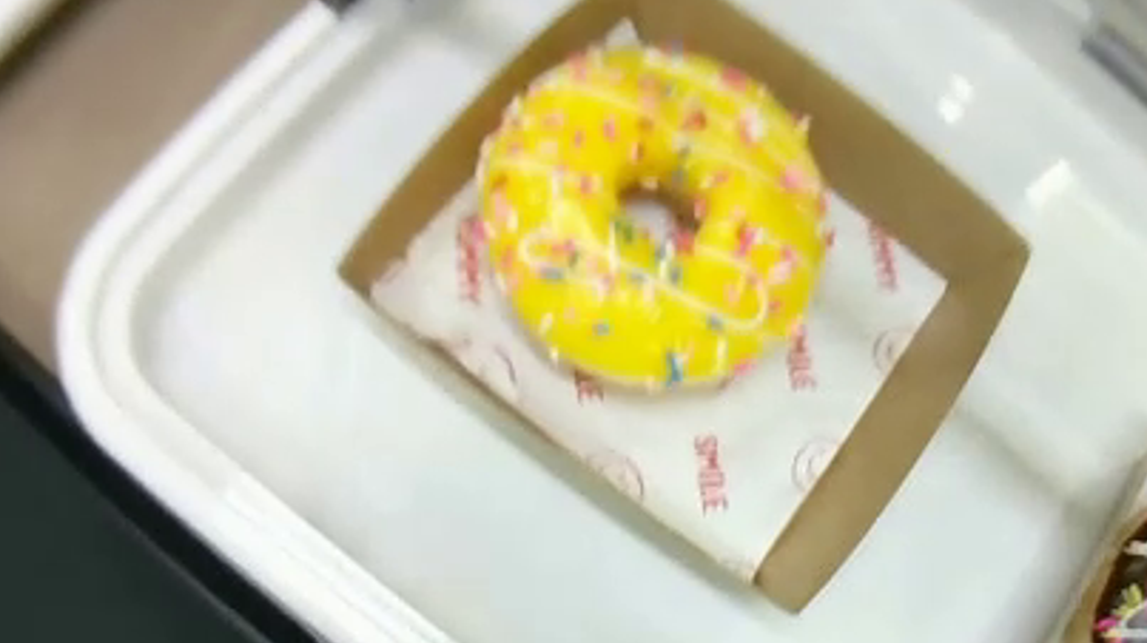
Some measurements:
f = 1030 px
Is the cardboard holder at <878, 169> nearer to the camera than the yellow donut, or the other way round?
A) the yellow donut
B) the cardboard holder
Answer:
A
Does the width of the yellow donut exceed 5.9 inches?
A) Yes
B) No
Answer:
B
